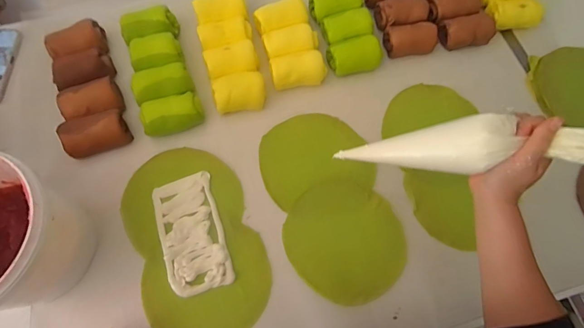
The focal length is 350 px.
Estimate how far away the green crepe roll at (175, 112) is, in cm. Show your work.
Edges: (141, 122), (202, 107)
Real size: about 11.7 cm
Apparent size = sqrt((202 - 141)^2 + (122 - 107)^2) = 63 px
Depth = focal length * real size / apparent size = 350 * 11.7 / 63 = 65.0 cm
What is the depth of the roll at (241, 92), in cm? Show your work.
Edges: (212, 95), (265, 89)
Real size: about 10.0 cm
Apparent size = sqrt((265 - 212)^2 + (95 - 89)^2) = 53 px
Depth = focal length * real size / apparent size = 350 * 10.0 / 53 = 66.0 cm
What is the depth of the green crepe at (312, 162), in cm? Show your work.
Edges: (260, 171), (365, 141)
Real size: about 20.1 cm
Apparent size = sqrt((365 - 260)^2 + (171 - 141)^2) = 109 px
Depth = focal length * real size / apparent size = 350 * 20.1 / 109 = 64.5 cm
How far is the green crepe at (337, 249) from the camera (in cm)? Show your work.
Edges: (344, 179), (344, 305)
Real size: about 21.7 cm
Apparent size = 305 - 179 = 126 px
Depth = focal length * real size / apparent size = 350 * 21.7 / 126 = 60.3 cm
